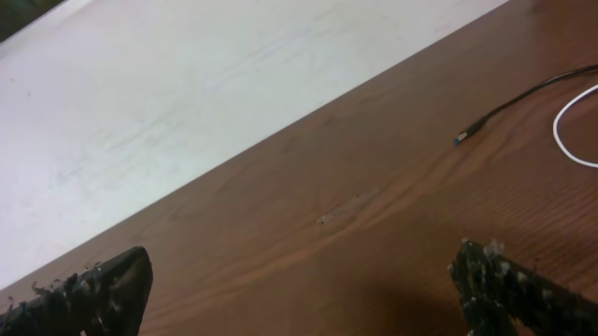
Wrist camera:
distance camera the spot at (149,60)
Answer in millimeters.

Depth: 520 mm.

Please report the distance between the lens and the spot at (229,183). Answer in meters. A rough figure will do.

The camera is 0.55 m from the spot at (229,183).

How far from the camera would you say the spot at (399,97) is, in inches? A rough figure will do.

I'd say 20 in.

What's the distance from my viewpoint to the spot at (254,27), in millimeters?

525 mm from the camera.

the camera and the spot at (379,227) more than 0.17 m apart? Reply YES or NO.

YES

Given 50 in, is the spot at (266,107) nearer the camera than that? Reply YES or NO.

YES

